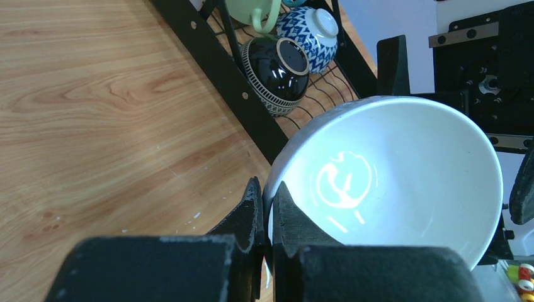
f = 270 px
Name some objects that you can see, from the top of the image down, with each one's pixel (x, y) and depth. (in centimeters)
- blue and white bowl: [316, 31], 41.6 cm
- black metal dish rack: [214, 39], 29.3 cm
- black bowl: [277, 68], 32.3 cm

